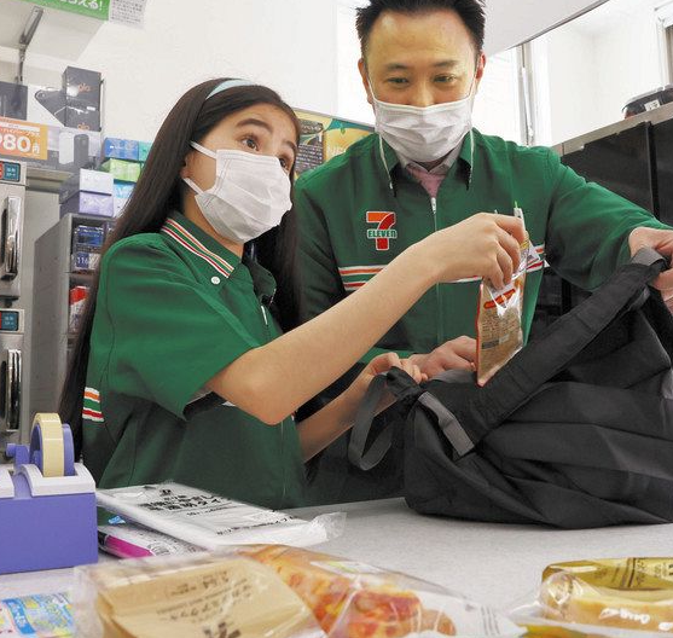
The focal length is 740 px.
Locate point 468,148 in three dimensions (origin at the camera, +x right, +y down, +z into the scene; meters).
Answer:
(0.27, -0.35, 1.51)

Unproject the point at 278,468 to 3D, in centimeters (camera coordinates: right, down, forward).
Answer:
(-9, 23, 115)

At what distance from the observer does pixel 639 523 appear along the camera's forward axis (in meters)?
0.85

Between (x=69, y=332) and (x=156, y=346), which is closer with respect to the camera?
(x=156, y=346)

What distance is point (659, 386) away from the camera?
2.81 ft

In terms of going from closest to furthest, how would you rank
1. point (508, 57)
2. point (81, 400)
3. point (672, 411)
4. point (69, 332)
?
point (672, 411), point (81, 400), point (69, 332), point (508, 57)

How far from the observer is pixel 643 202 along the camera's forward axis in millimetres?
1908

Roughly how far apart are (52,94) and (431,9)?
2.33 m

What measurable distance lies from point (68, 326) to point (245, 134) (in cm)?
201

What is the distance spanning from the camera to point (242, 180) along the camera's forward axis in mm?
1159

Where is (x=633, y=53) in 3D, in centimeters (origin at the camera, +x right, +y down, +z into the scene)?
(199, -177, 492)

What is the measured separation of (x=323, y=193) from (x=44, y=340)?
6.82 feet

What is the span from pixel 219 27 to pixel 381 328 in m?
3.78

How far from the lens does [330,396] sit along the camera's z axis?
4.28ft

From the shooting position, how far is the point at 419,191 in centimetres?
152

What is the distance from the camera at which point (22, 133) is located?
293 cm

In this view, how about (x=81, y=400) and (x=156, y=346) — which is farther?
(x=81, y=400)

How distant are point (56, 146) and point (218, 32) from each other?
1.55 m

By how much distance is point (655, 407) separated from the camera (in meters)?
0.84

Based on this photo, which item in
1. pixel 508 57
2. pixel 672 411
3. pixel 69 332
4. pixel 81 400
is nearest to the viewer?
pixel 672 411

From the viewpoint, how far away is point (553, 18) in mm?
2207

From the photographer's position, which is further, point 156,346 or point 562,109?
point 562,109

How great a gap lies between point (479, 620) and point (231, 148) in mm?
917
